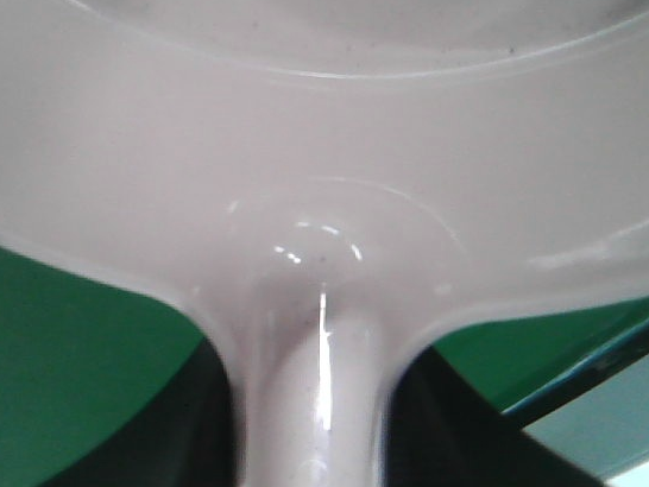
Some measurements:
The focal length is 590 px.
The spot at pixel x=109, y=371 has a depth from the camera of 253 mm.
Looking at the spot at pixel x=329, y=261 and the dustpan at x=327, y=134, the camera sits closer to the spot at pixel x=329, y=261.
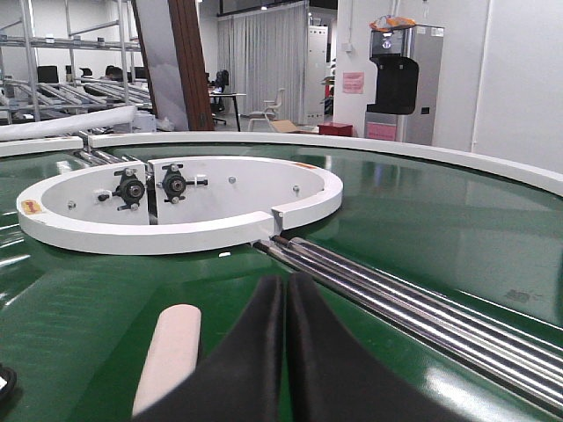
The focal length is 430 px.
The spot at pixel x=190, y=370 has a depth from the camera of 314 mm.
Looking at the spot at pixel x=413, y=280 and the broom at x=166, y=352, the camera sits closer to the broom at x=166, y=352.
